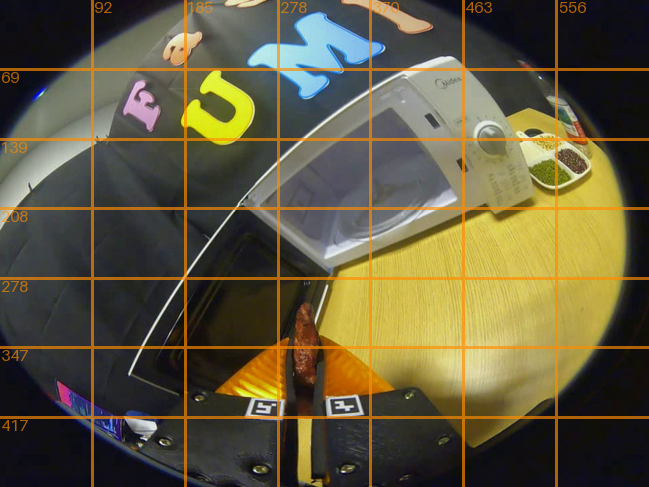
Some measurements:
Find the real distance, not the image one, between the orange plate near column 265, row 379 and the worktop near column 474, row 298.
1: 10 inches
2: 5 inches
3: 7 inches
1
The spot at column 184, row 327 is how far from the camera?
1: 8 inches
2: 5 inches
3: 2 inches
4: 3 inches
1
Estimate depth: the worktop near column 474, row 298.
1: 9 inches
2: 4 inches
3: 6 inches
1
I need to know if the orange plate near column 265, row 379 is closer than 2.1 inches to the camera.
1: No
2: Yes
1
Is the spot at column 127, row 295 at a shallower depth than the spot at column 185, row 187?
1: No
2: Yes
2
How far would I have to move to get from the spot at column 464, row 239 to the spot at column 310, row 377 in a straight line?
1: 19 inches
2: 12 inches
2
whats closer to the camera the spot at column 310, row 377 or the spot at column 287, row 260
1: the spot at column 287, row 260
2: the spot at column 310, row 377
2
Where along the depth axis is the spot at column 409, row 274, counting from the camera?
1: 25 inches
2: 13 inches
2
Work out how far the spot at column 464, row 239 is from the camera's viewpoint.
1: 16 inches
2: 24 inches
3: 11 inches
3
